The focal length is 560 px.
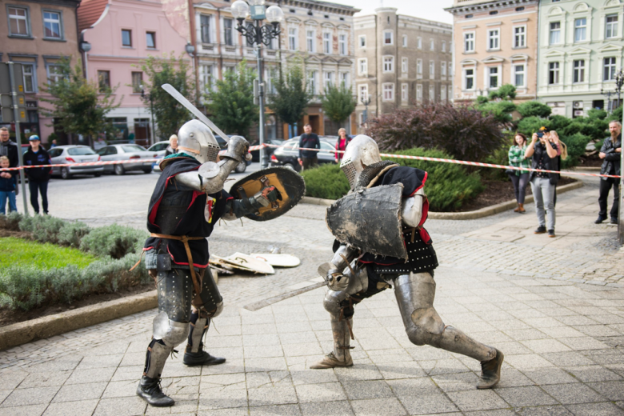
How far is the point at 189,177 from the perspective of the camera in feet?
11.3

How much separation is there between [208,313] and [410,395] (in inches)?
59.4

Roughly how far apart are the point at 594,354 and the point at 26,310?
4.71 metres

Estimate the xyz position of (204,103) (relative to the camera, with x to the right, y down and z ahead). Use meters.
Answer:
(-6.84, -6.64, 35.47)

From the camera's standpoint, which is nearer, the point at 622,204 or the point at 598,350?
the point at 598,350

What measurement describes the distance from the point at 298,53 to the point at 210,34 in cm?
809

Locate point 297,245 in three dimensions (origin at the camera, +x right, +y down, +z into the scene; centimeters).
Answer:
(-23, 57, 858)

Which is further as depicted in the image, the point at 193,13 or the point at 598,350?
the point at 193,13

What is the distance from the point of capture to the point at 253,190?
13.7ft

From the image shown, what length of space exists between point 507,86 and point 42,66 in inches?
987

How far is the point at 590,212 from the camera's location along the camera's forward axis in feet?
36.9

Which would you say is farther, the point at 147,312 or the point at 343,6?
the point at 343,6

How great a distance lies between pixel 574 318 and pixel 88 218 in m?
9.43

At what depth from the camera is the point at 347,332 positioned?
398cm

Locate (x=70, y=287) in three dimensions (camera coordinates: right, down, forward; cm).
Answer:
(-228, 75, 526)

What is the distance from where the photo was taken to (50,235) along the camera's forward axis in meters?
8.18

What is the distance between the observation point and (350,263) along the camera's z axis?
371 centimetres

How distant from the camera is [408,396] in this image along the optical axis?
3.54 meters

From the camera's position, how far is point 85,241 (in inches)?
291

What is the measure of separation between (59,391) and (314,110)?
44.2 meters

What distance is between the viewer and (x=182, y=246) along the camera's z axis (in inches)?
143

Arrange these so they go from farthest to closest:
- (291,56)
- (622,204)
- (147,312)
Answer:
(291,56), (622,204), (147,312)

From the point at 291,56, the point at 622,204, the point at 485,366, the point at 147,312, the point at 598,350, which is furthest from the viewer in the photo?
the point at 291,56
